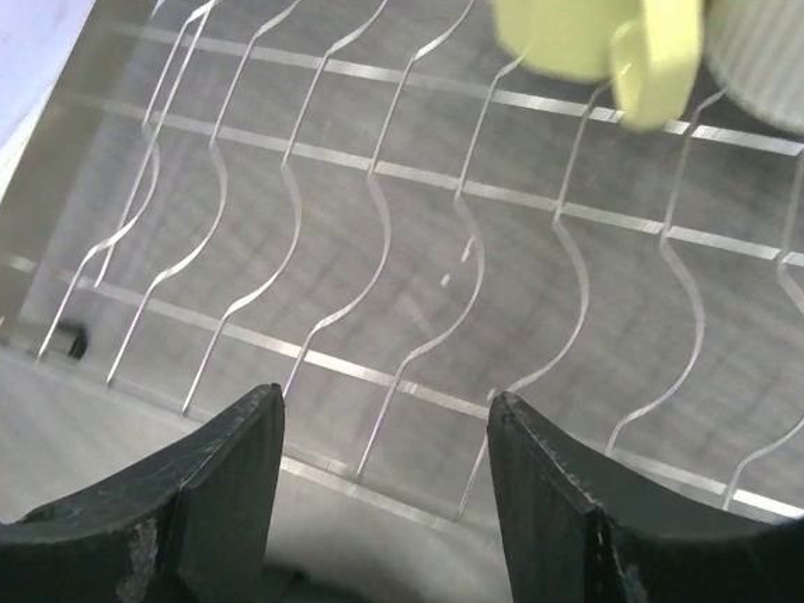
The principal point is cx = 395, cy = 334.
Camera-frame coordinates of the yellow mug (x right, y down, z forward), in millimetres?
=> (67, -104, 209)
